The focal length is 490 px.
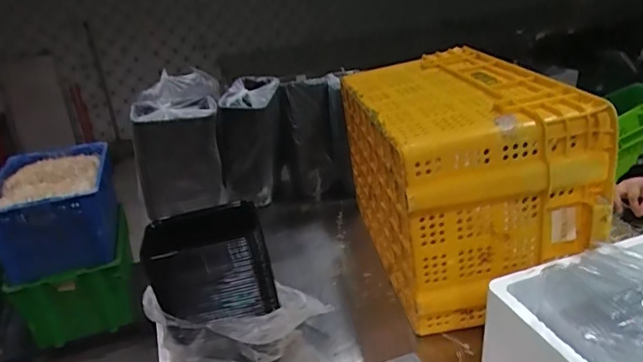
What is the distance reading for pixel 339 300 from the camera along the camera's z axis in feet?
3.234

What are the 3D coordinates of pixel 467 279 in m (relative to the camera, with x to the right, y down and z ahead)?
(0.243, 0.164, 0.819)

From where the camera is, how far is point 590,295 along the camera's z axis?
59.2 centimetres

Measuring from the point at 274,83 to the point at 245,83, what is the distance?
104 mm

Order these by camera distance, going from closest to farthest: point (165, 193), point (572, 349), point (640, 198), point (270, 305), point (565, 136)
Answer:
point (572, 349) < point (565, 136) < point (270, 305) < point (640, 198) < point (165, 193)

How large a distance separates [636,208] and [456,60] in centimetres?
50.2

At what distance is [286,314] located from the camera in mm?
789

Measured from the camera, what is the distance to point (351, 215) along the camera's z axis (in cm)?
129.7

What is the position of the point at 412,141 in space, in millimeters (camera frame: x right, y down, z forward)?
(137, -59, 741)

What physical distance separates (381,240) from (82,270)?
121.8cm

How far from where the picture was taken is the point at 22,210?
158.6 centimetres

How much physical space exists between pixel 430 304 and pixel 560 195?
0.892 feet

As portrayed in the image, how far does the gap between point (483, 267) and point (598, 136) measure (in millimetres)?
265

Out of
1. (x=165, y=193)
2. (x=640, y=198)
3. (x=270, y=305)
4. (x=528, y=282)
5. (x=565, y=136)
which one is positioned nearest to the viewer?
(x=528, y=282)

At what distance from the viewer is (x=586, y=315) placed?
1.926 ft

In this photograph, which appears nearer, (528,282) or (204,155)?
(528,282)

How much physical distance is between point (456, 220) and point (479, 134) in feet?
0.454

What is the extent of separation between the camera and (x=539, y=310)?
600mm

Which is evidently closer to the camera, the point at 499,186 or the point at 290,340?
the point at 499,186

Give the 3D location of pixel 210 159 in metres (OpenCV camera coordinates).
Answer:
(-0.257, -0.050, 1.136)

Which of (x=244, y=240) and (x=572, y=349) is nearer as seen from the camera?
(x=572, y=349)

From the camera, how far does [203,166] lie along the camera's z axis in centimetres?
115.3

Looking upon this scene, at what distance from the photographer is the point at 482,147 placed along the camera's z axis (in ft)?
2.415
